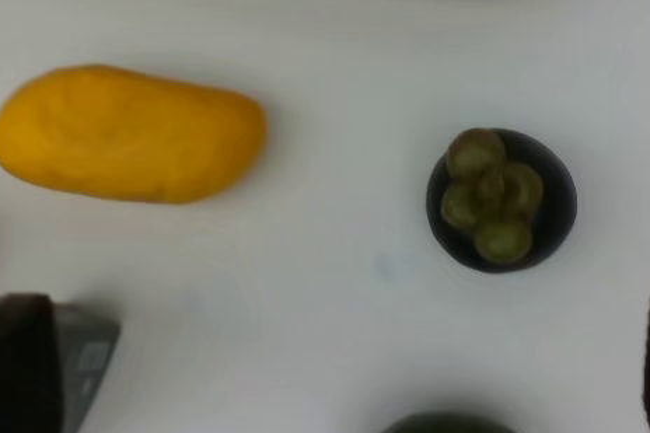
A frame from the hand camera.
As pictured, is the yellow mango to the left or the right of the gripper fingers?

left

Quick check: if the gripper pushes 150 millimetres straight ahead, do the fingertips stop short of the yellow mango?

yes

